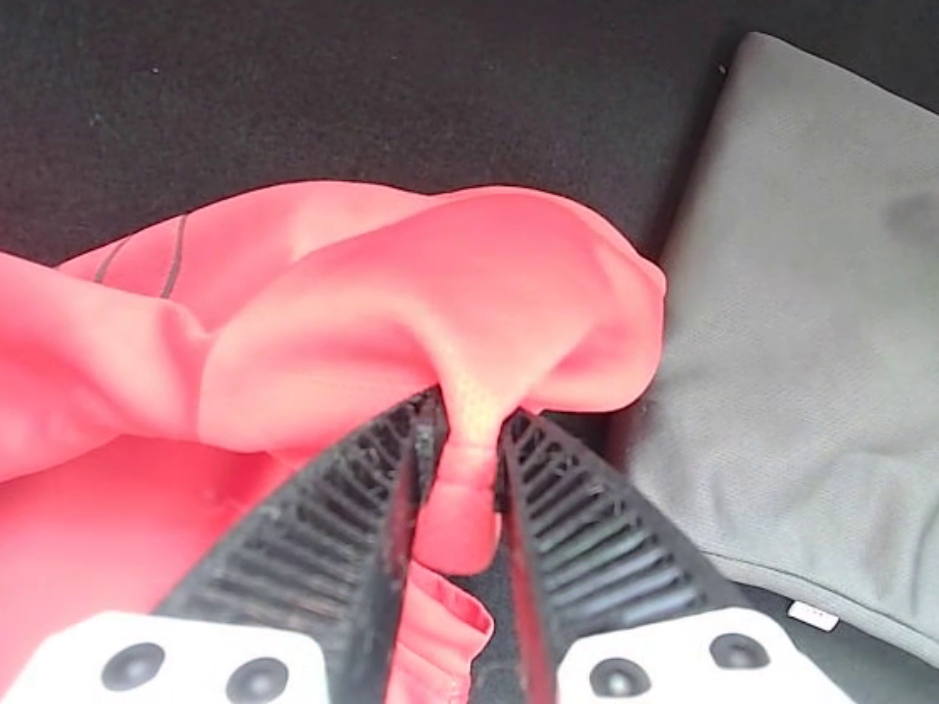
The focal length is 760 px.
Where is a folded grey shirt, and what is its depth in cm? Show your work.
Location: (849, 335)
Opposite edges: (828, 64), (828, 610)
Apparent size = 610 − 64 = 546 px
True size ≈ 16.3 cm
Distance from the camera = focal length × true size ÷ apparent size = 760 × 16.3 ÷ 546 = 22.7 cm
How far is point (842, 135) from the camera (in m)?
0.236
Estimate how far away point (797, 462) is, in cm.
21.2
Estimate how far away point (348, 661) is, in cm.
7.9
